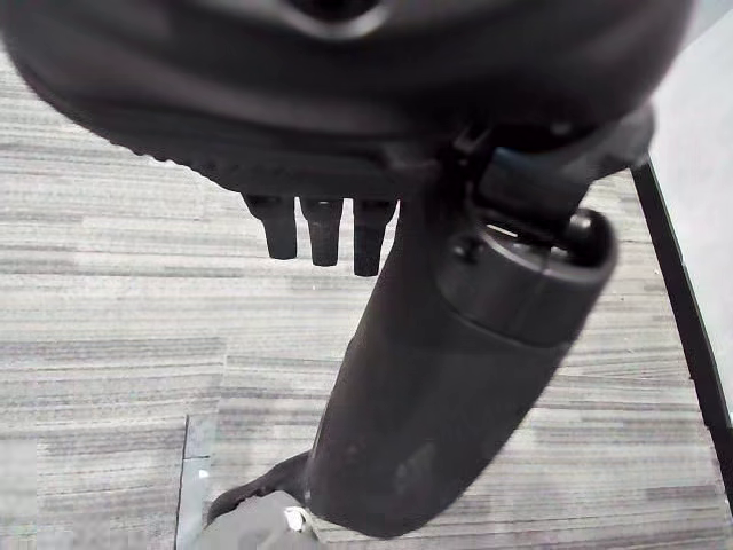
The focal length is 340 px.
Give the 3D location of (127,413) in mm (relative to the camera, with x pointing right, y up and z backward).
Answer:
(-349, -184, -506)

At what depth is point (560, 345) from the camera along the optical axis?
2.45 inches

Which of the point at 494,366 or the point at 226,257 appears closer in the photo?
the point at 494,366

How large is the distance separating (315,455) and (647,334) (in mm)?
999

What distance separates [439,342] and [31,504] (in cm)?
65.5

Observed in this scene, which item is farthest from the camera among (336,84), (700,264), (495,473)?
(700,264)

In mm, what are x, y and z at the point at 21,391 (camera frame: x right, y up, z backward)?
(-486, -146, -482)

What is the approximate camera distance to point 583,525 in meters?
0.65

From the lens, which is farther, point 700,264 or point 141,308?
point 700,264

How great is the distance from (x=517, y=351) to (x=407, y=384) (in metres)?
0.02

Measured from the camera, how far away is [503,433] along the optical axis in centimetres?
7.7

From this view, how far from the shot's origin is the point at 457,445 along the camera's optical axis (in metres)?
0.08

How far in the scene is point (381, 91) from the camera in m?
0.05

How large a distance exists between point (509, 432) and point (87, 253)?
69.2 cm

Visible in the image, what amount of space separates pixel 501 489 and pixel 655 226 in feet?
2.63

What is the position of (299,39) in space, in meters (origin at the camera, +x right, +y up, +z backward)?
(-0.008, 0.030, -0.041)

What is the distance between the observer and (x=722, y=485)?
75.9cm

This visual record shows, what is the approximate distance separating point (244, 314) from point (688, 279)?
1.04 metres

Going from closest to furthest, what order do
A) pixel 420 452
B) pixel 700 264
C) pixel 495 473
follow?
pixel 420 452 → pixel 495 473 → pixel 700 264

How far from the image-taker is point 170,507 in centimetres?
48.6

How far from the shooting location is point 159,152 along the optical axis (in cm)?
6.1

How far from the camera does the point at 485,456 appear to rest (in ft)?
0.27

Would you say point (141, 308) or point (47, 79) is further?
point (141, 308)
